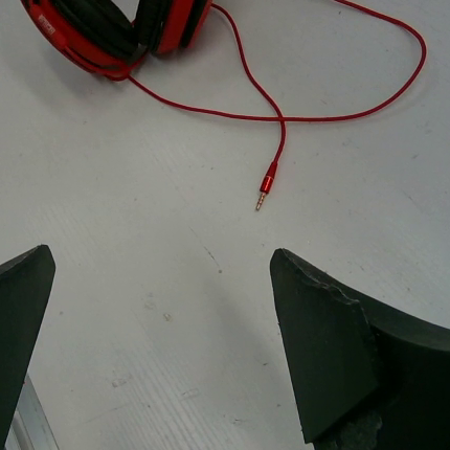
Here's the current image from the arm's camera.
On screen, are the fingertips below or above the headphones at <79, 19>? Below.
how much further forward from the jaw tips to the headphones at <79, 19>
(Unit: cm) ~23.1 cm.
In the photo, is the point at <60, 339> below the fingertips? Yes.
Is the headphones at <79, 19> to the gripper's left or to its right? Left.
